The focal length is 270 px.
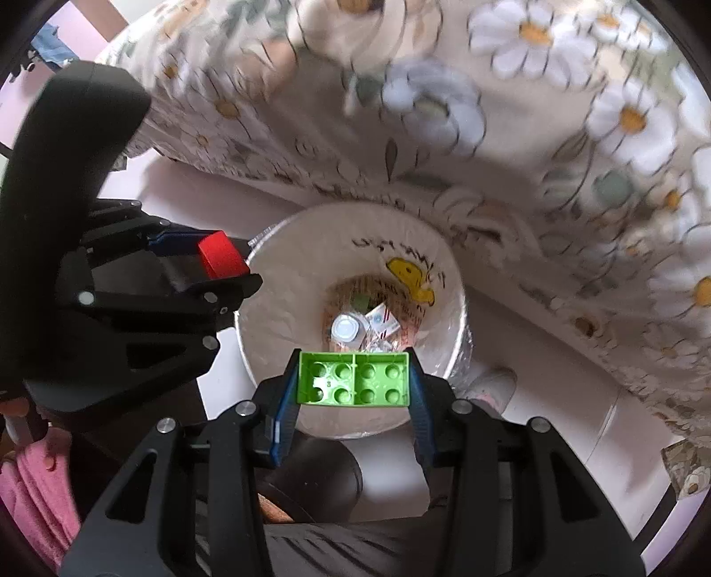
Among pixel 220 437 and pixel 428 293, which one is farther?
pixel 428 293

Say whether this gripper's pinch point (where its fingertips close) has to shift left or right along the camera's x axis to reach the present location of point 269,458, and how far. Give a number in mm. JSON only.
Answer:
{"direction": "left", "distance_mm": 25}

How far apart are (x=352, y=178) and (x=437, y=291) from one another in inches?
7.24

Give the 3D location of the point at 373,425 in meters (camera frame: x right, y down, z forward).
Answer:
(0.021, 0.134, 0.248)

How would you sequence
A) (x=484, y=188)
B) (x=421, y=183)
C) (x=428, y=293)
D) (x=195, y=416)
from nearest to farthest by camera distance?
(x=484, y=188)
(x=421, y=183)
(x=195, y=416)
(x=428, y=293)

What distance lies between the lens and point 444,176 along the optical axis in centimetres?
13.3

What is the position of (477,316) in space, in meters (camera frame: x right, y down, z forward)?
(0.246, 0.049, 0.495)

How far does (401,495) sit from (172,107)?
2.368ft

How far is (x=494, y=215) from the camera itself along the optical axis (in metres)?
0.136

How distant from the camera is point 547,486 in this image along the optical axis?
0.133ft

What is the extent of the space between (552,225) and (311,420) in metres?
0.275

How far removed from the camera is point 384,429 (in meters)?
0.228

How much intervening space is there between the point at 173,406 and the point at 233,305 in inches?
6.66

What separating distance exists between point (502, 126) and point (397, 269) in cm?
34.6

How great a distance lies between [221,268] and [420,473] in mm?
542

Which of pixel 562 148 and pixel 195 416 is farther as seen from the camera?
pixel 195 416

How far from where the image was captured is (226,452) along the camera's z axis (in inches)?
2.27

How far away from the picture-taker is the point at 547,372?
1.435ft

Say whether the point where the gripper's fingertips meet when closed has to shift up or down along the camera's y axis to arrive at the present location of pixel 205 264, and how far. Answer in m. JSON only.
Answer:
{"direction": "up", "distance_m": 0.053}

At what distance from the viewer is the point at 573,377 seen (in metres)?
0.419

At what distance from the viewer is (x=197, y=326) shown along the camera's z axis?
0.349ft

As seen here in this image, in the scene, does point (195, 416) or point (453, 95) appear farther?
point (195, 416)

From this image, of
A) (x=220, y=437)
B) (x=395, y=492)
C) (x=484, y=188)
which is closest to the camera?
(x=220, y=437)

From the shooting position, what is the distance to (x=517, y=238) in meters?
0.140

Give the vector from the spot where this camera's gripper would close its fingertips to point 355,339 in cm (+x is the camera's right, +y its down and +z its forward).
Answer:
(0.4, 5.1, 35.9)

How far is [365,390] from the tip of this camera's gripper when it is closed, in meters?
0.022

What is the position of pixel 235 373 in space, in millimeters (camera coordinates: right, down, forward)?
(-280, 197, 592)
